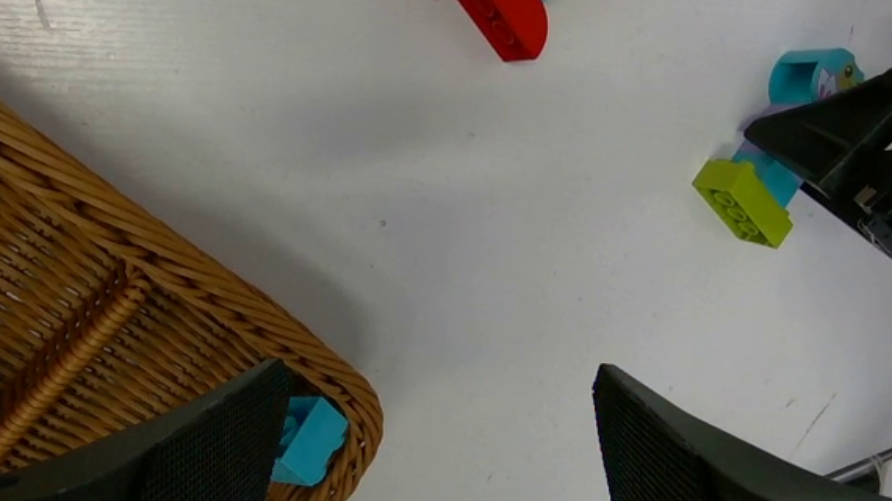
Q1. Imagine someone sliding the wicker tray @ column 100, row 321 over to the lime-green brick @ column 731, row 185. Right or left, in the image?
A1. right

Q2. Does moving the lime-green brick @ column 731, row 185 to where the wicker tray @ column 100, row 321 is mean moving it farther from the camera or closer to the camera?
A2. closer

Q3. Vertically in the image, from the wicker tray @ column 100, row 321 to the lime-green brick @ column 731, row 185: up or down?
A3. up

